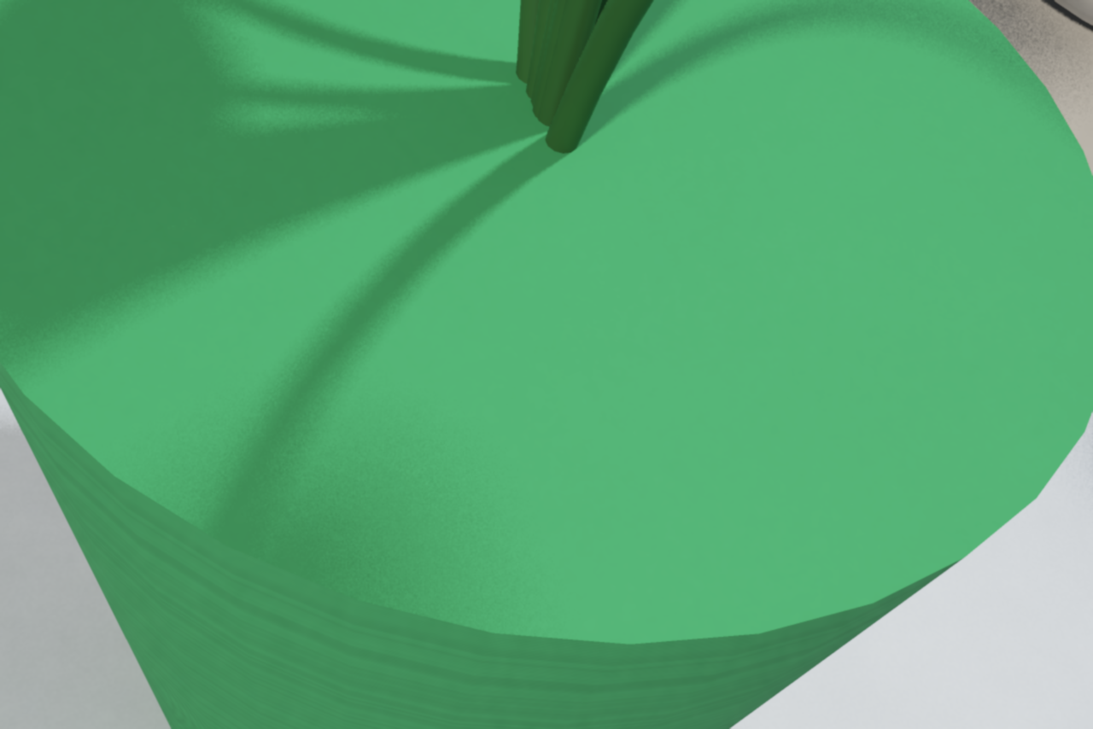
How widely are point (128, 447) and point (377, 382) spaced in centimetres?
2.5

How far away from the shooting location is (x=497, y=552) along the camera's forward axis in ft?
0.43

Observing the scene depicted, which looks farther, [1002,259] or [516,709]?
[1002,259]

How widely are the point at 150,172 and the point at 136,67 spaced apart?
1.7cm

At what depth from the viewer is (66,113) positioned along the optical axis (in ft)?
0.51

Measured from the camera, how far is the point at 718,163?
17.0 centimetres

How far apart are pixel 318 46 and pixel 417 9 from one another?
0.01 metres

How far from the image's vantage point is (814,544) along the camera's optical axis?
0.14 meters

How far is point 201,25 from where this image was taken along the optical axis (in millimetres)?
168

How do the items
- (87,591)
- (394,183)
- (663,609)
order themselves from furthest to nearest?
(87,591) > (394,183) > (663,609)

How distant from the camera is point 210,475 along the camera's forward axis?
0.13 metres

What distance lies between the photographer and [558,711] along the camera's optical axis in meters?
0.15

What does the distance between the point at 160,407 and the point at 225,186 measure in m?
0.03

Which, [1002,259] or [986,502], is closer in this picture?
[986,502]

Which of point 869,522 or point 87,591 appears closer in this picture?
point 869,522

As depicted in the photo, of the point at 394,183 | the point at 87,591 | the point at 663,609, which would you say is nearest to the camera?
the point at 663,609

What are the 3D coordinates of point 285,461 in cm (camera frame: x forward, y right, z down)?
(13.2, -2.4, 0.9)

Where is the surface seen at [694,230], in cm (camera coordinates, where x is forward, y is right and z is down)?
(16.2, 1.7, -1.5)

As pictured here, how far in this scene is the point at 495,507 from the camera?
13.3 centimetres

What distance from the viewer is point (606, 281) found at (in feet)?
0.51

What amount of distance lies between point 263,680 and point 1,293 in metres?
0.05

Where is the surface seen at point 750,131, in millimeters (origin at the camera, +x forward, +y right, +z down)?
(175, 25, -29)

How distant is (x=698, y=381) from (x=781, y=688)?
47 mm
